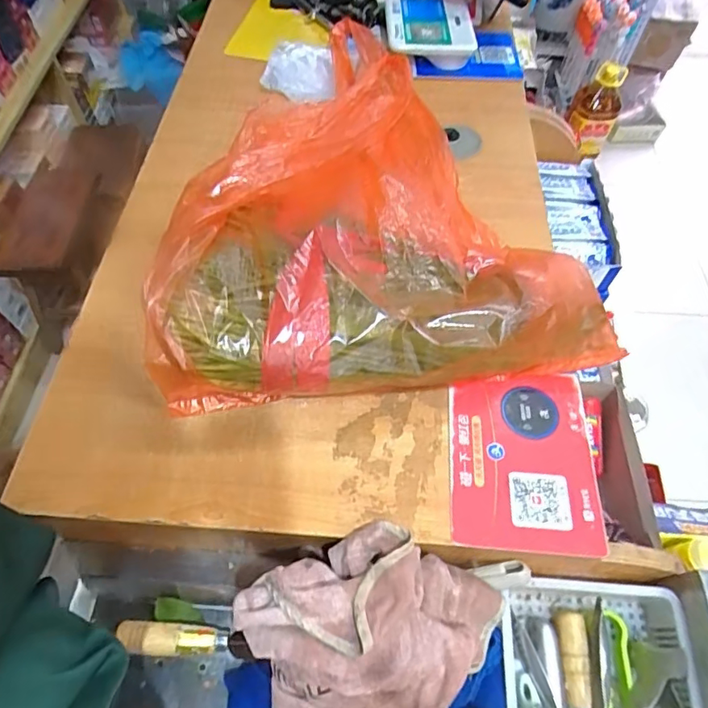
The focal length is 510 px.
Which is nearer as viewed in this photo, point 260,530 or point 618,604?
point 260,530

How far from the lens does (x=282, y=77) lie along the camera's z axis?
72.7 centimetres

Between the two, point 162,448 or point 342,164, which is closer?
point 162,448

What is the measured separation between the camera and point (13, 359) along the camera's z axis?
133.5cm

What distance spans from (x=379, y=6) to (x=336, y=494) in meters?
0.760

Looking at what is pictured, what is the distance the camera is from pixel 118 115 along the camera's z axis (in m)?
1.773

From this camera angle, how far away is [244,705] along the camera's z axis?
41.4 centimetres

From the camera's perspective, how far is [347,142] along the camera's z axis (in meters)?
0.525

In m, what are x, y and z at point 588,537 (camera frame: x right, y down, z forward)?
(0.182, 0.142, 0.397)

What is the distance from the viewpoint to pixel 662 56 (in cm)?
207.0

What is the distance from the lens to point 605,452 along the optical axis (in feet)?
1.895

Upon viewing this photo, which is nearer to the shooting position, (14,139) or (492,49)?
(492,49)

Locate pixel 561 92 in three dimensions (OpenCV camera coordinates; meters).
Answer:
(0.852, -1.073, 2.097)

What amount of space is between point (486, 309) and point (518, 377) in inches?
3.23

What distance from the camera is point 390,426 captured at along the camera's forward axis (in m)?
0.443

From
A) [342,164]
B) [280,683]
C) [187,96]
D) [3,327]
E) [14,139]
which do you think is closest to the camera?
[280,683]

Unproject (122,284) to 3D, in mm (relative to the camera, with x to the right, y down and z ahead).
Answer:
(-248, -75, 548)

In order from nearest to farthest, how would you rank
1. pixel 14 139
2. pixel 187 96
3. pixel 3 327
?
pixel 187 96, pixel 3 327, pixel 14 139

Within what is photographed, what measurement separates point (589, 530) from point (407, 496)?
0.468 feet

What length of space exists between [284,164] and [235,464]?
27.0 centimetres

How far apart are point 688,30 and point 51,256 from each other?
2436 millimetres

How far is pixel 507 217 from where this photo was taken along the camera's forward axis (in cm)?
57.5

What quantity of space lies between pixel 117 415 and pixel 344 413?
198mm
